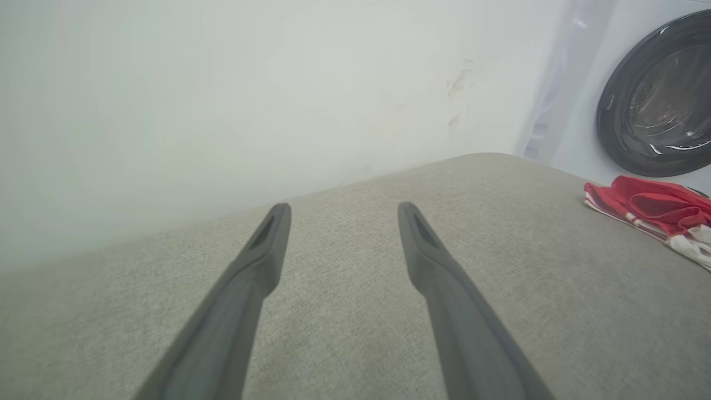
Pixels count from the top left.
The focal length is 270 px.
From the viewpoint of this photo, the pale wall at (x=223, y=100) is 39 centimeters away.
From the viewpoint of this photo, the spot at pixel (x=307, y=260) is 24 centimeters away.
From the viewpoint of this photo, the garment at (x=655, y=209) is 30 centimeters away.
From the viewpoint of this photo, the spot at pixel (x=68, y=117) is 31 centimeters away.
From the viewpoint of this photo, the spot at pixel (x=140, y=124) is 35 centimeters away.
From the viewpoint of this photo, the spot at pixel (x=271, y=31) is 39 centimeters away.
